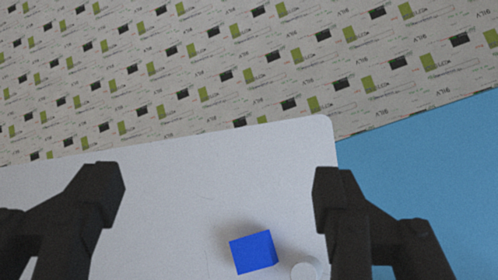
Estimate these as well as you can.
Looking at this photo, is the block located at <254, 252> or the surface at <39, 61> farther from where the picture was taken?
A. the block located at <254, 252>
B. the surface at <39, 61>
B

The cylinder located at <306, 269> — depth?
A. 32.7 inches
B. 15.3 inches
B

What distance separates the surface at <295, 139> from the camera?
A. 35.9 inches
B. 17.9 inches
B

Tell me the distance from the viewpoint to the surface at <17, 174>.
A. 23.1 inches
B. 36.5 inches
A

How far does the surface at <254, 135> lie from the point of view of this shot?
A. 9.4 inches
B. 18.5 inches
B

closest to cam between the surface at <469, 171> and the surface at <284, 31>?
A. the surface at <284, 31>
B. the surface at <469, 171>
B

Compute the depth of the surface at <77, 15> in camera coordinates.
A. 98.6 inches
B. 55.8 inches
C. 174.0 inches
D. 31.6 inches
B

